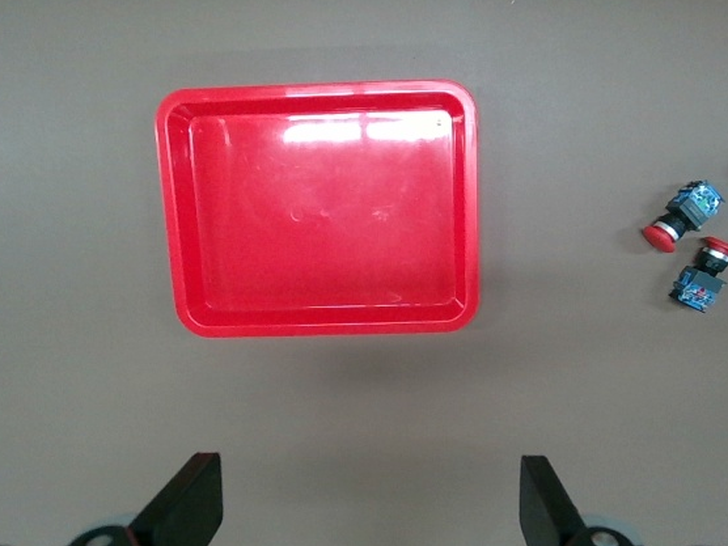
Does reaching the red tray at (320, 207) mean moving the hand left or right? left
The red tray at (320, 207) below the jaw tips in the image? no
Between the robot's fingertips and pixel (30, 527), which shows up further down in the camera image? pixel (30, 527)
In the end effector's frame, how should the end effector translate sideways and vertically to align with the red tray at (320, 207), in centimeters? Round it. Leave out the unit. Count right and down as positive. -8, -10
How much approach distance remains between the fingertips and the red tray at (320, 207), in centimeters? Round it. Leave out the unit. 41
